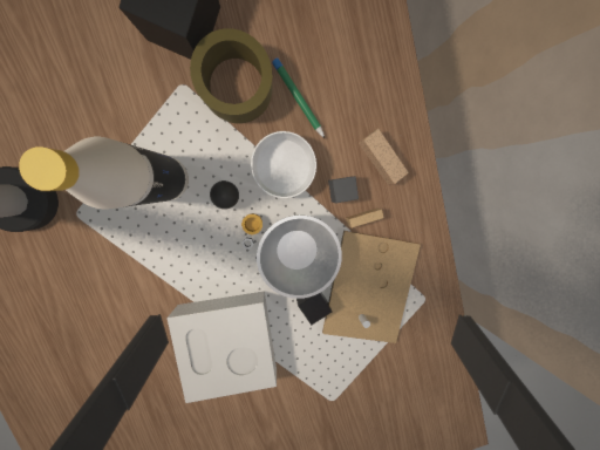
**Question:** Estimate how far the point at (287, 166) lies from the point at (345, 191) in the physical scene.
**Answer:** About 0.095 m.

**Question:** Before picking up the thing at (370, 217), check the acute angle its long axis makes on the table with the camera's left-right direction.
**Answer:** About 16°.

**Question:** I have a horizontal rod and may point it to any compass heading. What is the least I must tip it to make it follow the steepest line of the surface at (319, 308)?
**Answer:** About 1°.

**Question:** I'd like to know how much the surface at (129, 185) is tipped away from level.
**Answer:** About 65°.

